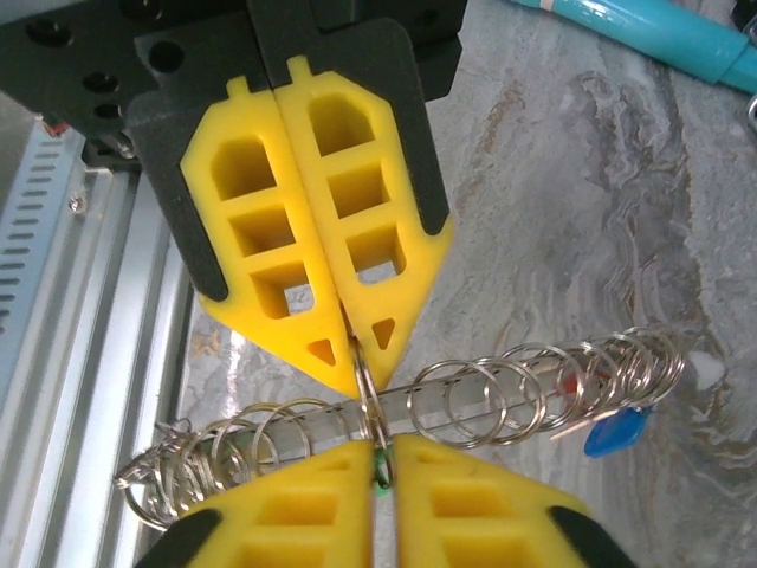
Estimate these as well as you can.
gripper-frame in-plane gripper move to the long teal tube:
8 in to the right / 4 in up
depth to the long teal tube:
13 in
